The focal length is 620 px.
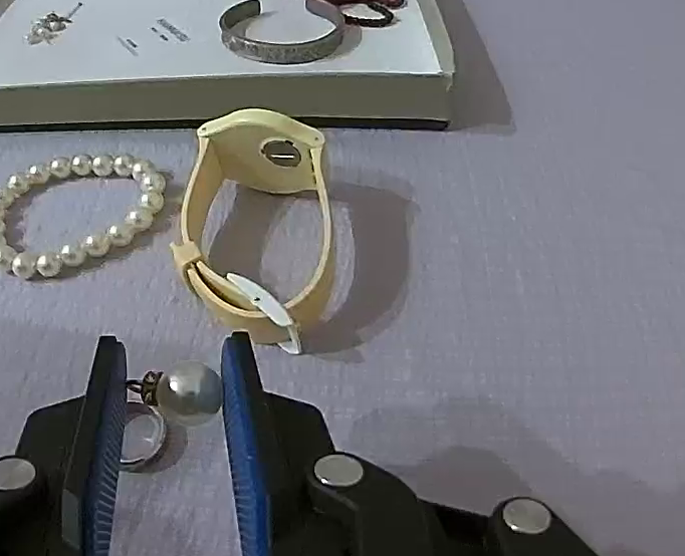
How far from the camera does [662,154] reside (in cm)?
26.9

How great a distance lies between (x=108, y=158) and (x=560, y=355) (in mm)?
191

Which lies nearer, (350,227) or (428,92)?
(350,227)

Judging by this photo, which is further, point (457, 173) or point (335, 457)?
point (457, 173)

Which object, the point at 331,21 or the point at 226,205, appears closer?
the point at 226,205

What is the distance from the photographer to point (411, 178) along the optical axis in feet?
0.815

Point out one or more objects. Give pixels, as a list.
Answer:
- pearl ring [177, 401]

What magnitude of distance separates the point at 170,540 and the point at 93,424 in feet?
0.268

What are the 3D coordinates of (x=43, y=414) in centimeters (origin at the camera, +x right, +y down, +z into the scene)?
(-4.6, 2.3, 8.8)

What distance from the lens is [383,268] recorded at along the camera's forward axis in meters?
0.218

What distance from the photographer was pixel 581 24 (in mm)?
347

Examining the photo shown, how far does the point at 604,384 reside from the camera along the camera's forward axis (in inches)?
7.53

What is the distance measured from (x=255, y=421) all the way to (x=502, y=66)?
0.879 ft

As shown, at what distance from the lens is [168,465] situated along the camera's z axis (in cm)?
16.7

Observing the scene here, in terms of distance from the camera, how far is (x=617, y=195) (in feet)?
0.817

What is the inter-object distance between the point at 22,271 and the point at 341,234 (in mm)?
117

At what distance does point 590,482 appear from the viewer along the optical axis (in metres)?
0.170

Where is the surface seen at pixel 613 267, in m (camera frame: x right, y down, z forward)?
(0.105, -0.001, 0.223)
